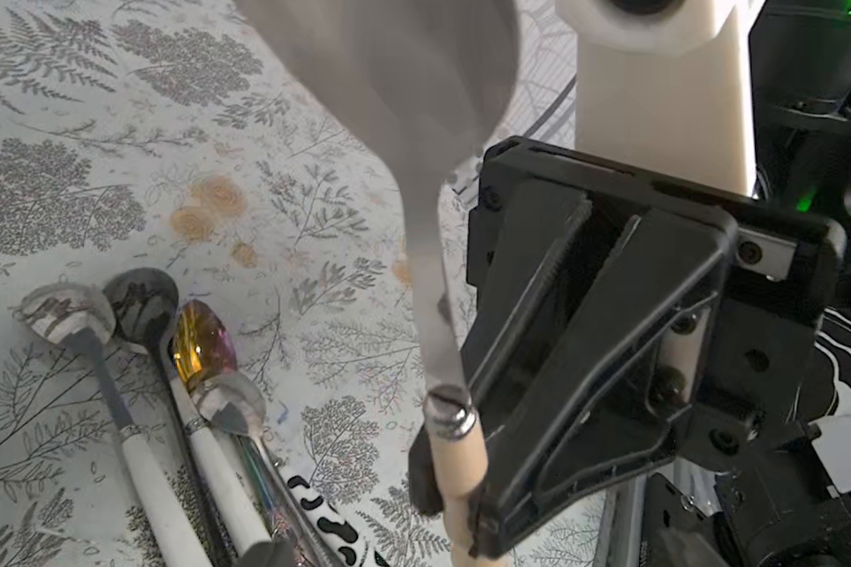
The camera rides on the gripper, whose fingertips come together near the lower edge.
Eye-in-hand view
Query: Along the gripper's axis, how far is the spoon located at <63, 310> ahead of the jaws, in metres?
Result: 0.196m
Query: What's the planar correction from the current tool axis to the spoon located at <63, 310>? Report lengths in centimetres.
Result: Left 21.0cm, down 9.0cm
